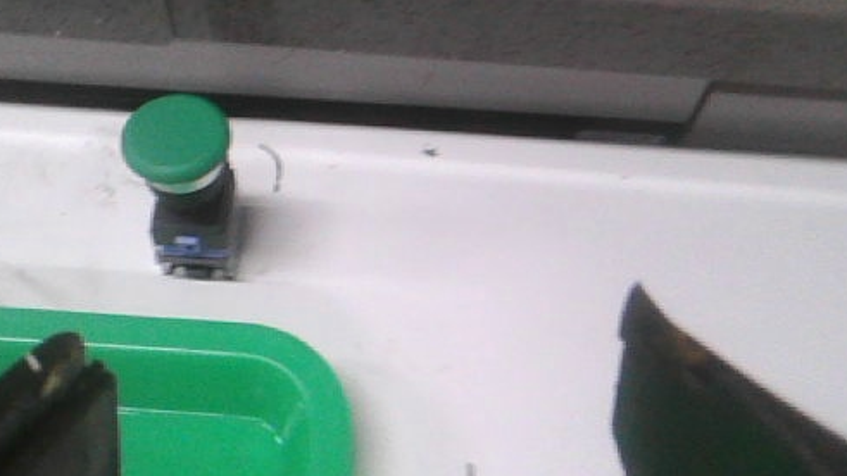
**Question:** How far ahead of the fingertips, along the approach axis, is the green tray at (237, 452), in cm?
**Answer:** 14.4 cm more.

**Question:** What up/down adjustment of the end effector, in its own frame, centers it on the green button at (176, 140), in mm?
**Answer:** The gripper should go 26 mm down.

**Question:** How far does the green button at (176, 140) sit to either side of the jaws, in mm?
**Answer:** 60 mm left, approximately.

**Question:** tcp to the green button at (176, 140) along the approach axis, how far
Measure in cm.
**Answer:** The green button at (176, 140): 17.4 cm.

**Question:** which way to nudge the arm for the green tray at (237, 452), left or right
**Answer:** The answer is left.

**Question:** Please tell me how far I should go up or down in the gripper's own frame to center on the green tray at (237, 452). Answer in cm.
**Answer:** You'd move 13.0 cm down.

